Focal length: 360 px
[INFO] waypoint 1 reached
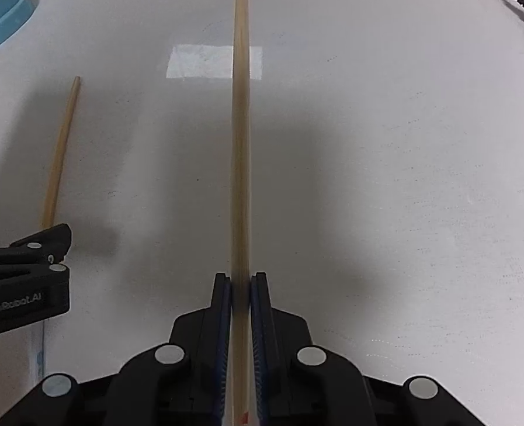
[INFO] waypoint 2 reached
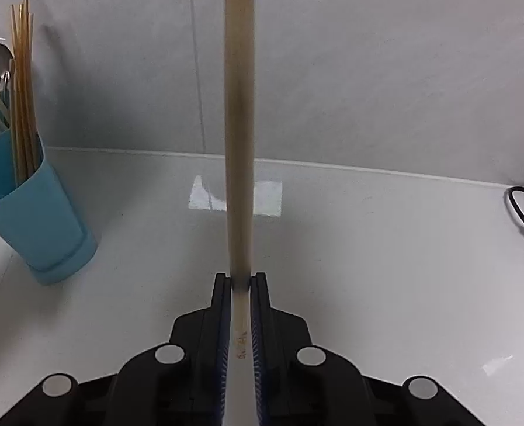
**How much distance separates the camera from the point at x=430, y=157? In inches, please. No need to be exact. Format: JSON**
{"estimate_in": 16}

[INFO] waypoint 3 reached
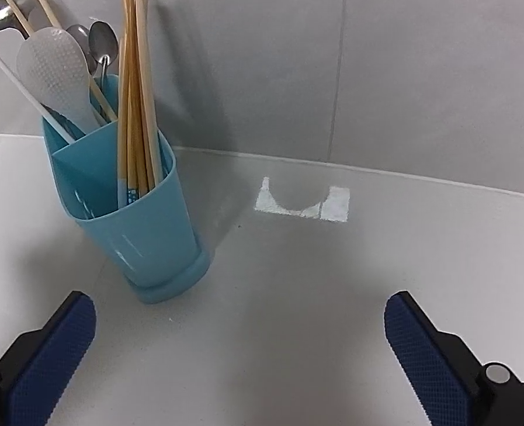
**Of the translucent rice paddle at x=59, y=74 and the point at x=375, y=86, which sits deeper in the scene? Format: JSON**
{"estimate": "point at x=375, y=86"}

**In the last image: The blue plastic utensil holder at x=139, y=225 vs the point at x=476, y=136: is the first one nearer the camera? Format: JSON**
{"estimate": true}

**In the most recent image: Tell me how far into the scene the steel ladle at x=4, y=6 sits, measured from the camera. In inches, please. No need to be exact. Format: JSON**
{"estimate_in": 8}

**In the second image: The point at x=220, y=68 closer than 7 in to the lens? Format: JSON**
{"estimate": false}

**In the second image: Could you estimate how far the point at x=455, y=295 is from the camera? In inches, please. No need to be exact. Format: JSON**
{"estimate_in": 13}

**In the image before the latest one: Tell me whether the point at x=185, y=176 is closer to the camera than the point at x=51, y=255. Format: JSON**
{"estimate": false}

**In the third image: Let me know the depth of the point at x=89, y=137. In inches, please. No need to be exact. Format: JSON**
{"estimate_in": 10}

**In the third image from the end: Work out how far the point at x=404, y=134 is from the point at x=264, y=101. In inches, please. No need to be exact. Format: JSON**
{"estimate_in": 4}

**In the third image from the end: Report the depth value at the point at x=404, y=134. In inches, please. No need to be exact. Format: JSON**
{"estimate_in": 9}

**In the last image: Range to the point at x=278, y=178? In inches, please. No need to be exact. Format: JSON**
{"estimate_in": 15}

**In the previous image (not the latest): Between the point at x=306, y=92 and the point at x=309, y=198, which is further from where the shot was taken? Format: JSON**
{"estimate": "point at x=309, y=198"}

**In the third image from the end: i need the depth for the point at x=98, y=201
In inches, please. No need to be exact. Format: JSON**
{"estimate_in": 8}

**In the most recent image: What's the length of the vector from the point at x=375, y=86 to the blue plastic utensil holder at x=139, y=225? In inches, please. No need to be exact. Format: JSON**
{"estimate_in": 9}

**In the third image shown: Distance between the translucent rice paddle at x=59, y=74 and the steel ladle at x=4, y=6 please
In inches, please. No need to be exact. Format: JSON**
{"estimate_in": 4}

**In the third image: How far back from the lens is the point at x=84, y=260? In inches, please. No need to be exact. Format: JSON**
{"estimate_in": 13}

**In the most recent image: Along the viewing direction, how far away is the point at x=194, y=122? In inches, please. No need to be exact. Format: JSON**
{"estimate_in": 15}

